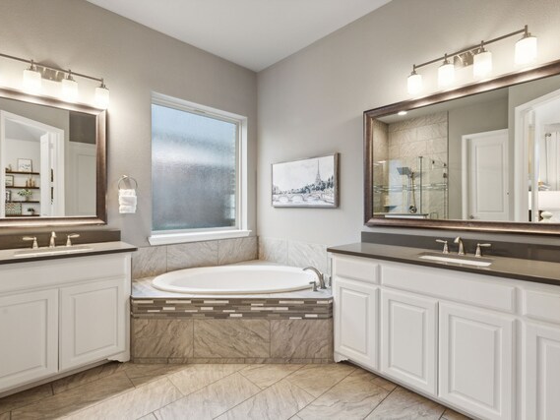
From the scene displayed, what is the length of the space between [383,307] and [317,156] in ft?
5.09

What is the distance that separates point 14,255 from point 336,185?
7.64 ft

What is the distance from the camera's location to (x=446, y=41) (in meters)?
2.09

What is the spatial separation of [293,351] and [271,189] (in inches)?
69.5

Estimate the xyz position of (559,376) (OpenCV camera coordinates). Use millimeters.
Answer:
(1196, 711, 1279)

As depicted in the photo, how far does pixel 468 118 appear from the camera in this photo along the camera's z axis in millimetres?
2001

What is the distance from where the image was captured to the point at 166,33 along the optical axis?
9.50 ft

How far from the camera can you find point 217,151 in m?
3.51

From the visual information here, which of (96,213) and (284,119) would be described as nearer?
(96,213)

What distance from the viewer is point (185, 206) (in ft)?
10.6

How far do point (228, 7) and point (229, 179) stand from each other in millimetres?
1701

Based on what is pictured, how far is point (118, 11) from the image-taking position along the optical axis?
2.59 meters

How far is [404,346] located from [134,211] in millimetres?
2274

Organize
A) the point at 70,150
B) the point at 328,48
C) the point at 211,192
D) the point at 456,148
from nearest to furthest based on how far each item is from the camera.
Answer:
the point at 456,148, the point at 70,150, the point at 328,48, the point at 211,192

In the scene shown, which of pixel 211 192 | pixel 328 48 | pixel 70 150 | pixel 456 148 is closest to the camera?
pixel 456 148

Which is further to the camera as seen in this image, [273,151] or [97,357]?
[273,151]

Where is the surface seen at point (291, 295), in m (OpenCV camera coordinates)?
(0.09, 0.63, 2.27)

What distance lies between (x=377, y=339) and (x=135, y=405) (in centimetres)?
149

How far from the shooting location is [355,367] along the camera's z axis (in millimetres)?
2176

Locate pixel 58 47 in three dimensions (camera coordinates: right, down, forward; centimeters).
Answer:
(-164, -120, 236)

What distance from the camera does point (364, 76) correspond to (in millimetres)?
2578

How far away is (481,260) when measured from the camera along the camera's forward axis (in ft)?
5.94

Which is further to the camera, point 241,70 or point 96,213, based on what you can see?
point 241,70
